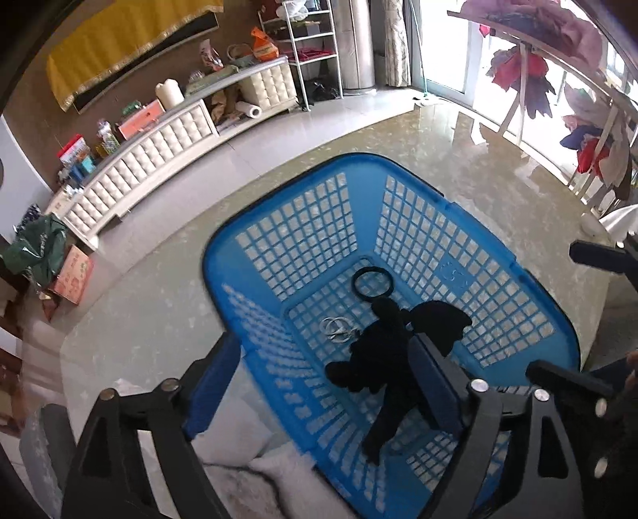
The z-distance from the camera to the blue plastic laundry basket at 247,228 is one hundred seventy-six millimetres.
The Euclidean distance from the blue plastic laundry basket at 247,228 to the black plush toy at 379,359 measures one hundred forty-eight millimetres.
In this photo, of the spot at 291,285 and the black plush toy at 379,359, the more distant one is the spot at 291,285.
